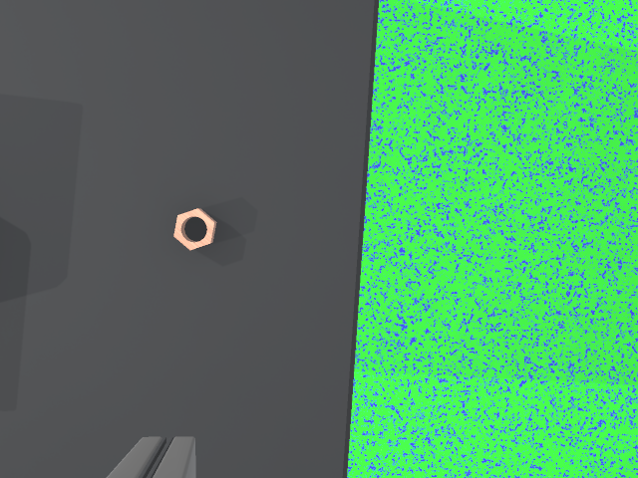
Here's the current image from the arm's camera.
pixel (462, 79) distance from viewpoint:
90.1 cm.
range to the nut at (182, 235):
18.6 cm.
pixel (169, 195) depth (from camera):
19.1 cm.
